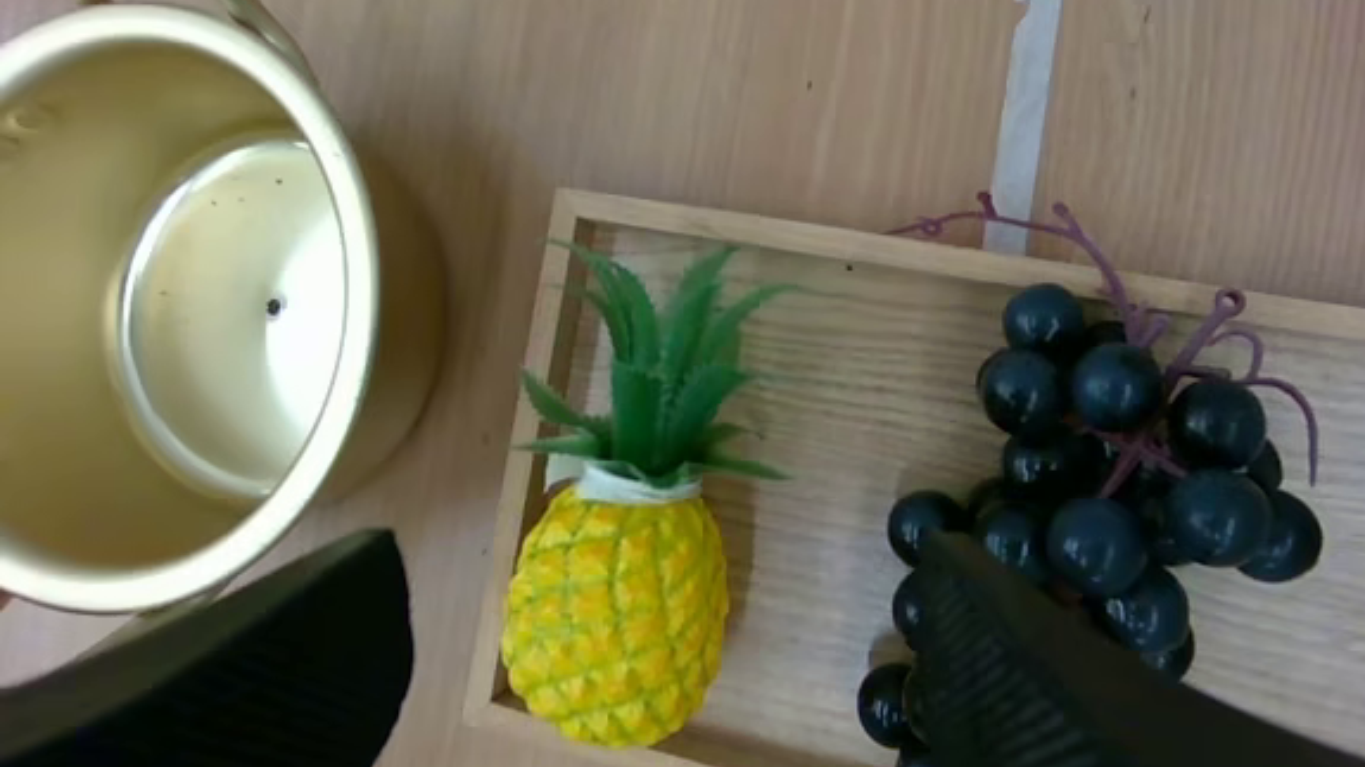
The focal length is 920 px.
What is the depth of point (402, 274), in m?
0.27
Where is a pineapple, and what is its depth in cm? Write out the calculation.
Pixel: (620, 582)
Opposite edges: (627, 744), (659, 313)
Size in the image = √((659 − 627)² + (744 − 313)²) = 432 px
Real size ≈ 10.7 cm
Distance = focal length × real size ÷ size in the image = 920 × 10.7 ÷ 432 = 22.8 cm
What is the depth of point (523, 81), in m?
0.30
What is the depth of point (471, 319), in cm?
30.3
